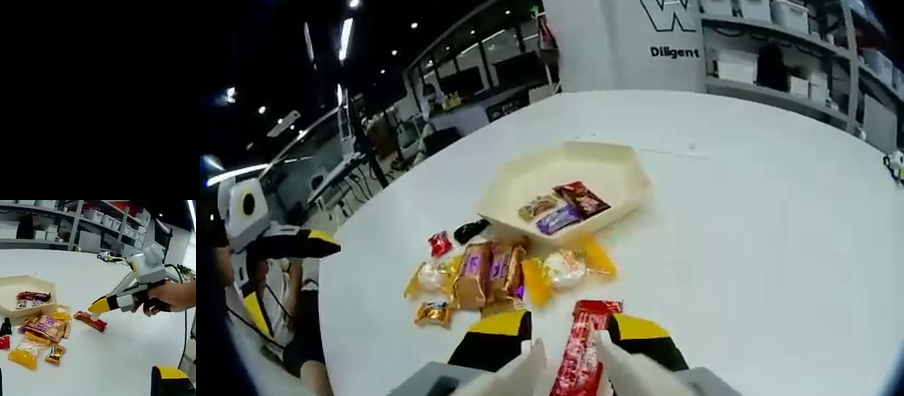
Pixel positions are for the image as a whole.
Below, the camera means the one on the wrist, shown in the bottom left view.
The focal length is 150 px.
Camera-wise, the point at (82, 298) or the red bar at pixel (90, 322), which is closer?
red bar at pixel (90, 322)
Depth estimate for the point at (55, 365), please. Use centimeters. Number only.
21.8
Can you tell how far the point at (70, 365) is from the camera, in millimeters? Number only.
230
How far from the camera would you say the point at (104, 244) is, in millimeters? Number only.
3825
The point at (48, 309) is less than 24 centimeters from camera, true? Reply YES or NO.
NO
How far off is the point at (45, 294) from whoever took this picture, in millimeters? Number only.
390
